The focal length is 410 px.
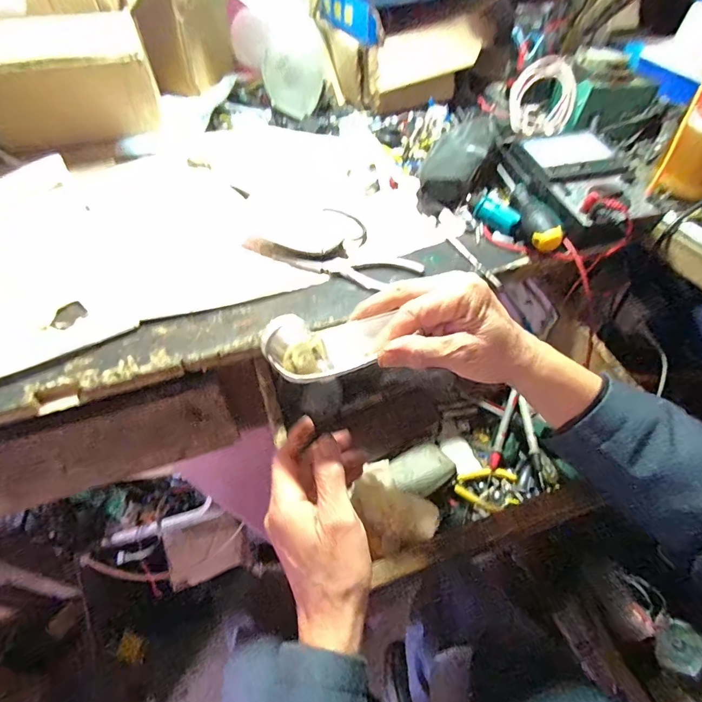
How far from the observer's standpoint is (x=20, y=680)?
0.773 metres

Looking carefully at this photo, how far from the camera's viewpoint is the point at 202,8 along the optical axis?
559mm

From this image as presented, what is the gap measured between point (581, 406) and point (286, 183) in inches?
16.06

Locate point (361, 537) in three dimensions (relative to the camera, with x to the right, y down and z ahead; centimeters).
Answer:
(0.7, 13.2, 29.1)

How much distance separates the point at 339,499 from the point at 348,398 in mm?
213

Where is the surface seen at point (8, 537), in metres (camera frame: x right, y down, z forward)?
(-0.572, 0.312, 0.688)

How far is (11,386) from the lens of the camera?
340 millimetres

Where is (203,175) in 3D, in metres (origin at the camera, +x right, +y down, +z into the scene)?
(-0.192, -0.229, 0.538)

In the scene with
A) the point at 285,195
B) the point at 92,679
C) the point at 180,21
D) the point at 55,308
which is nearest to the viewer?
the point at 55,308

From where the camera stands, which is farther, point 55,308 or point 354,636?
point 55,308

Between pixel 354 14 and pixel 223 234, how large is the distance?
370 mm

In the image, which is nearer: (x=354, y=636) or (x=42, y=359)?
(x=354, y=636)

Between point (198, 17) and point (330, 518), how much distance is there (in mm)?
670

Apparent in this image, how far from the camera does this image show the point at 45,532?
0.745 metres

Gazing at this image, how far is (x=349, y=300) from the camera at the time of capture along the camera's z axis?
0.411 m

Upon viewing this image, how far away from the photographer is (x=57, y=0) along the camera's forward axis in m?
0.518

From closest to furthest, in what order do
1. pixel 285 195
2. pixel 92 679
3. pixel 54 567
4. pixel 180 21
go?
pixel 285 195 < pixel 180 21 < pixel 54 567 < pixel 92 679

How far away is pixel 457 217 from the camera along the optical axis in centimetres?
48.5

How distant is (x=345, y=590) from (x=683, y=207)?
0.577 m

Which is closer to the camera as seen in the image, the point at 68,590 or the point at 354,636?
the point at 354,636

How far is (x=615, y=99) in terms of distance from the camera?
1.805 feet

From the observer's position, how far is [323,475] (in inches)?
11.95

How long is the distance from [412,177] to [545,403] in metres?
0.343
